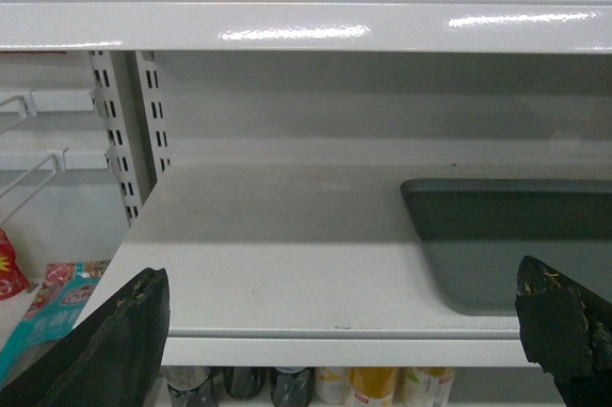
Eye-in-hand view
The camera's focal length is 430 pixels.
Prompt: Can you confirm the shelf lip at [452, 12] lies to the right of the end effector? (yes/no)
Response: yes

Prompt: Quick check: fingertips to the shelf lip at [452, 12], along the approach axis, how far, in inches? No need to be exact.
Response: 8 inches along the approach axis.

